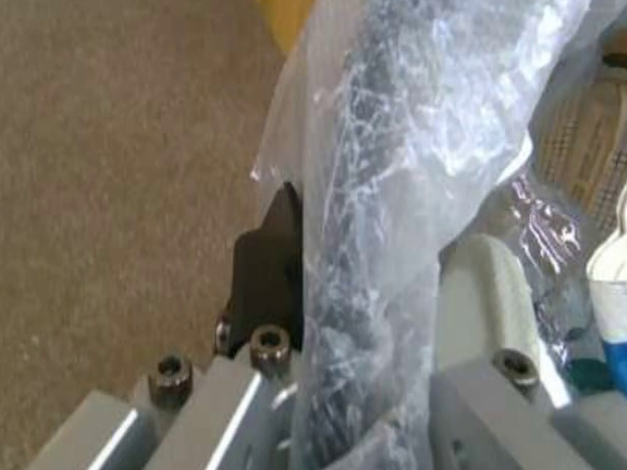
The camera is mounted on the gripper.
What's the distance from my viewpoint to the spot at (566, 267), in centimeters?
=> 15.9
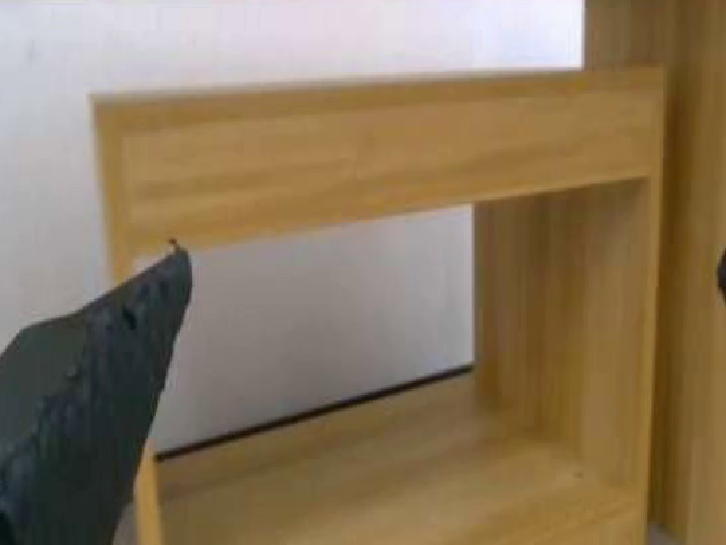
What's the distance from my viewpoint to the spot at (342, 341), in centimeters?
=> 112.2
